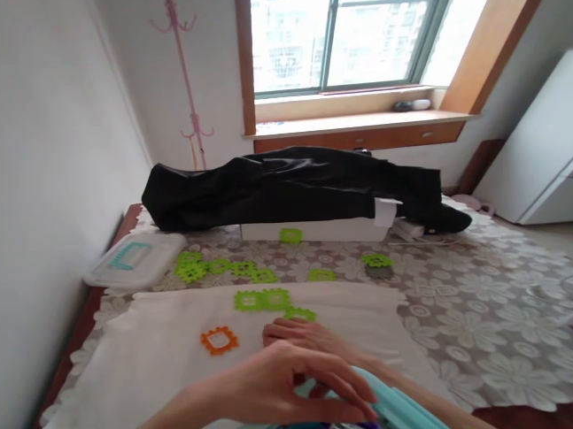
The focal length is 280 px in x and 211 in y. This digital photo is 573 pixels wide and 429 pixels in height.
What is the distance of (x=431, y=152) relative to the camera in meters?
2.23

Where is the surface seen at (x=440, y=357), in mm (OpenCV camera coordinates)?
(227, 285, 429)

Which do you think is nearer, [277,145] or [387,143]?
[277,145]

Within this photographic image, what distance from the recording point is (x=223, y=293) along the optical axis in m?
0.50

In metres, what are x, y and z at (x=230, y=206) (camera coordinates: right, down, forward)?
(-0.132, -0.022, 0.641)

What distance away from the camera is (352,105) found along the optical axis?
7.646ft

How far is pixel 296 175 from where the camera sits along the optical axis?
637 millimetres

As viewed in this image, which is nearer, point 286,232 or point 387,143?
point 286,232

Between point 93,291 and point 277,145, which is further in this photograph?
point 277,145

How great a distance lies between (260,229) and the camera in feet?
2.30

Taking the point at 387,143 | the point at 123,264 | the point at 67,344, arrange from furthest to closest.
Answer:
the point at 387,143, the point at 123,264, the point at 67,344

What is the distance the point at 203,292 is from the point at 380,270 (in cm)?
37.4

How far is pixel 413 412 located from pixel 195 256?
0.53m

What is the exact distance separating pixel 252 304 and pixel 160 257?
11.37 inches

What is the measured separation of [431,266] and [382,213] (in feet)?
0.61

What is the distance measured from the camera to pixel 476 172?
270.9 cm

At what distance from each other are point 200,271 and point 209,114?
4.354ft

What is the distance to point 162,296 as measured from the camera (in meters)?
0.48

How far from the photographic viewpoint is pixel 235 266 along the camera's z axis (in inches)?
23.88

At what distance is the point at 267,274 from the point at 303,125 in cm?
194.8

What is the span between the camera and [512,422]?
347 millimetres

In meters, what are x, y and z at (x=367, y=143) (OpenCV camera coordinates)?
(0.527, -0.624, 2.203)

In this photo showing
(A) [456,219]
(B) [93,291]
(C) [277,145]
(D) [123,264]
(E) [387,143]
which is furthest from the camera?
(E) [387,143]
